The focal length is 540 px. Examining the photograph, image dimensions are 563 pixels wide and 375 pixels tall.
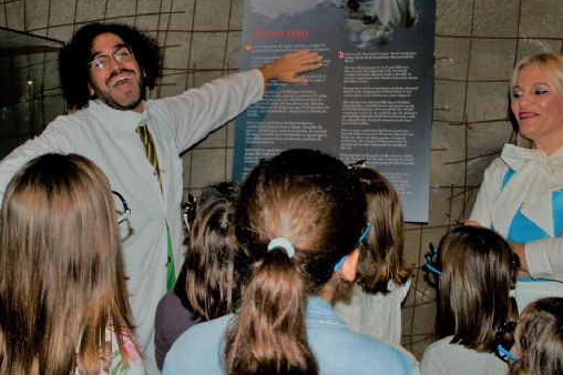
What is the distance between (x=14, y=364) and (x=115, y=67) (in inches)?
59.0

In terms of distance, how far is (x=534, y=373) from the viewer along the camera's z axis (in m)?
1.35

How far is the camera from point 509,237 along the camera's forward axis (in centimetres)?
210

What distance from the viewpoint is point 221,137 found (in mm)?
2733

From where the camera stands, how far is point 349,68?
249cm

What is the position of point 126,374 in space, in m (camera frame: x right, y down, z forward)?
(-0.36, 0.44, 1.25)

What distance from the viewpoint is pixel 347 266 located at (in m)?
1.10

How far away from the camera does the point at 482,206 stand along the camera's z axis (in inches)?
86.7

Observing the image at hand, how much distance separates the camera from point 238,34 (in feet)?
8.81

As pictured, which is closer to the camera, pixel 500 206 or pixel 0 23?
pixel 500 206

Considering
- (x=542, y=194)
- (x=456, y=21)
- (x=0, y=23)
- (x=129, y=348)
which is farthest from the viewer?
(x=0, y=23)

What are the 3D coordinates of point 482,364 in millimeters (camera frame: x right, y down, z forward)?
(570, 501, 1557)

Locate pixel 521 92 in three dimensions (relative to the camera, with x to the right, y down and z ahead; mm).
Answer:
(914, -361, 2100)

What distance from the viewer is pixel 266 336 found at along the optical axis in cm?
95

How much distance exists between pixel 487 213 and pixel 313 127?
85 cm

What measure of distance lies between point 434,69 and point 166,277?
1497 millimetres

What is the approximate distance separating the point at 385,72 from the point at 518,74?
0.56m

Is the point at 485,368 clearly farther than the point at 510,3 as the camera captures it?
No

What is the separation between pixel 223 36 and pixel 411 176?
45.5 inches

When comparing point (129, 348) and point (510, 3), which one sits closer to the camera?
point (129, 348)

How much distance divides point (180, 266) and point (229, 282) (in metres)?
0.93

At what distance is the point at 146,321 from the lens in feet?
7.40

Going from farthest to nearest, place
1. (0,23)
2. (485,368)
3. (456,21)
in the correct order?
(0,23) > (456,21) > (485,368)
